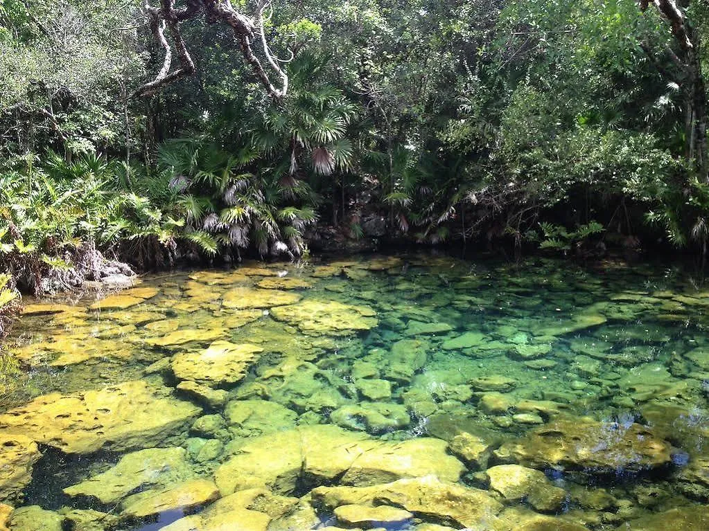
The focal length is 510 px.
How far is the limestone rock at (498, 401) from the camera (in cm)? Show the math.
Edge pixels: (478, 403), (513, 403)
Physical span ≈ 31.5 cm
Span in pixels = 513 − 478 = 35 px
Depth = focal length × physical span ÷ span in pixels = 510 × 31.5 ÷ 35 = 459.0 cm
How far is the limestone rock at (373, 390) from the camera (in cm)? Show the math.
Edge pixels: (354, 384), (391, 384)
Physical span ≈ 36.5 cm
Span in pixels = 391 − 354 = 37 px
Depth = focal length × physical span ÷ span in pixels = 510 × 36.5 ÷ 37 = 503.1 cm
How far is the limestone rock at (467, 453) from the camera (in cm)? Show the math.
Edge pixels: (450, 440), (489, 459)
Physical span ≈ 33.1 cm
Span in pixels = √((489 − 450)² + (459 − 440)²) = 43 px
Depth = focal length × physical span ÷ span in pixels = 510 × 33.1 ÷ 43 = 392.6 cm
